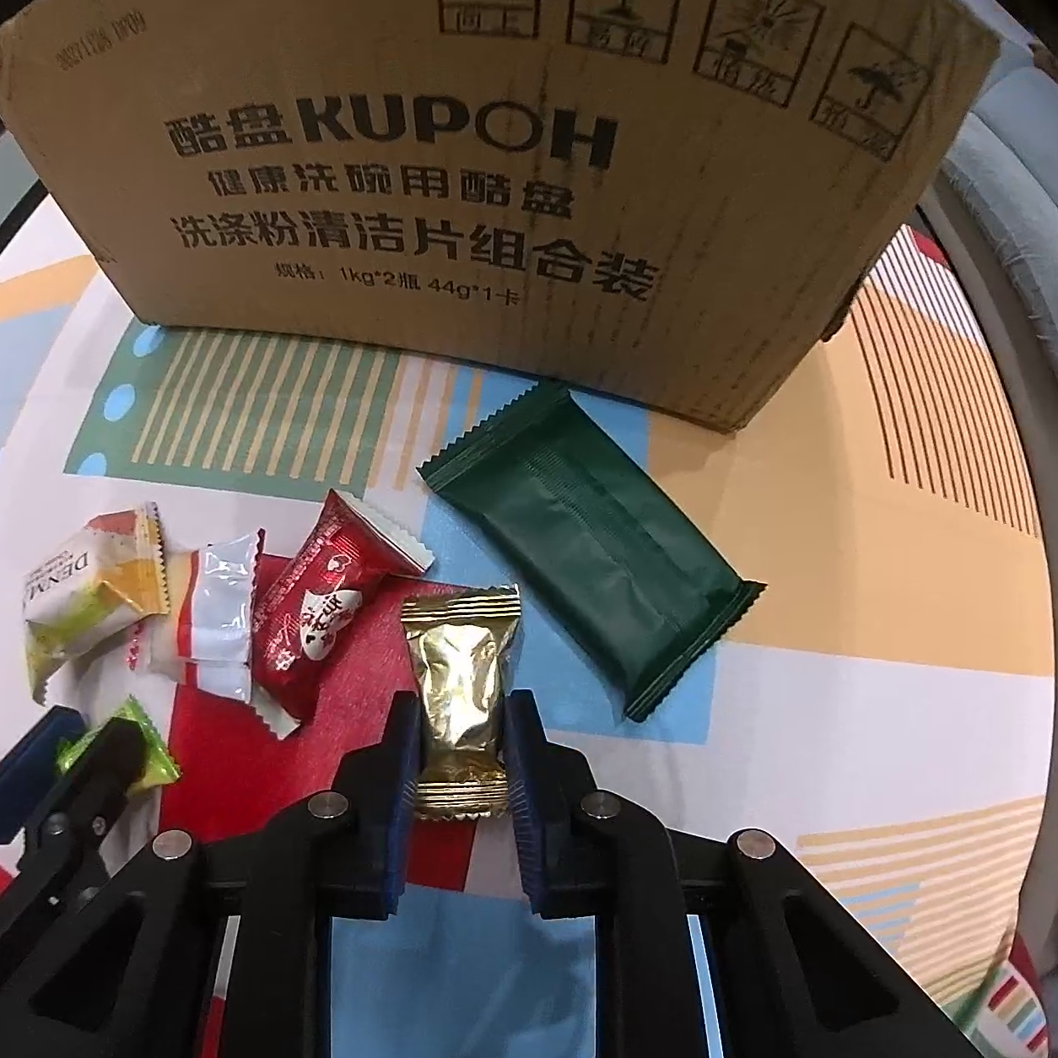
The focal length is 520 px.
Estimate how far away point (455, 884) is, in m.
0.125
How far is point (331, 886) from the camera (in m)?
0.062
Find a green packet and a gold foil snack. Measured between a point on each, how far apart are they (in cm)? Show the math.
Green packet: pixel (644, 591), depth ≈ 13.1 cm
Gold foil snack: pixel (461, 638), depth ≈ 12.1 cm
Gap in the image plane ≈ 4.9 cm
Depth gap = 13.1 - 12.1 = 1.0 cm
Distance = √(gap in the image plane² + depth gap²) = √(4.9² + 1.0²) = 5.0 cm
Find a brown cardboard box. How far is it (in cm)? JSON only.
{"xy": [639, 192], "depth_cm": 7.9}
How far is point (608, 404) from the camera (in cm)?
15.7
